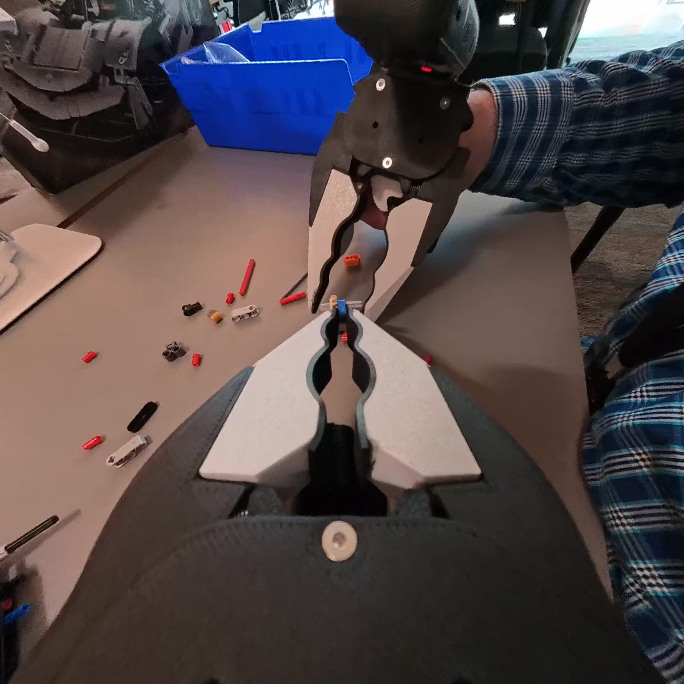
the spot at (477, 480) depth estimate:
2.5 inches.
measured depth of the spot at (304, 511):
6.5 inches.
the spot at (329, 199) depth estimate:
7.9 inches.
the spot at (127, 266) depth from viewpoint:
12.4 inches.
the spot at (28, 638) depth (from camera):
5.8 inches.
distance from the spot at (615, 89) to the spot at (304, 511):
13.8 inches.
